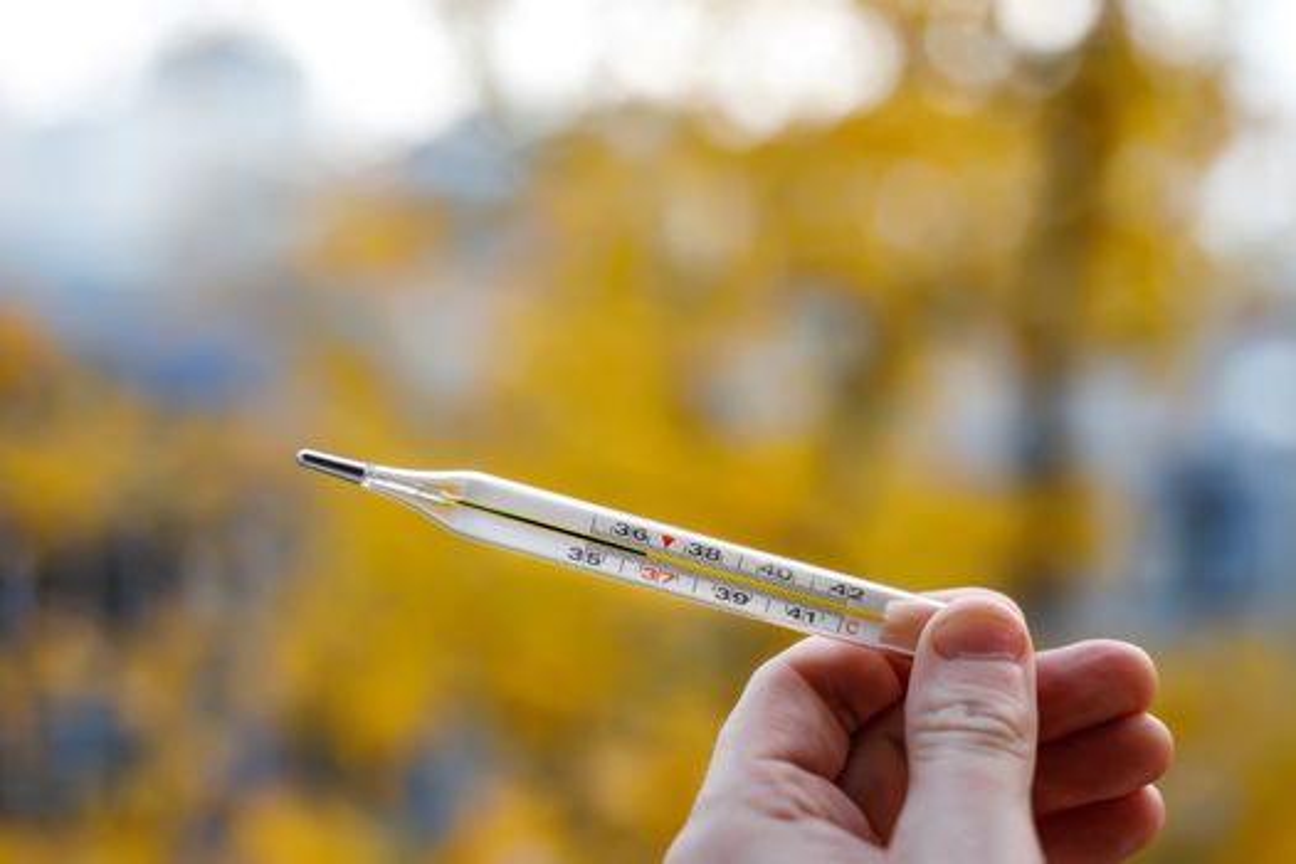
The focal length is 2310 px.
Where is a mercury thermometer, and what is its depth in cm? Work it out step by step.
Location: (648, 554)
Edge pixels: (297, 455), (919, 628)
Size in pixels = √((919 - 297)² + (628 - 455)²) = 646 px
Physical size ≈ 10.6 cm
Depth = focal length × physical size / size in pixels = 2310 × 10.6 / 646 = 37.9 cm
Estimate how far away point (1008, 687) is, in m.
0.352
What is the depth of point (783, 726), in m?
0.379
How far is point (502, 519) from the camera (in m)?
0.378
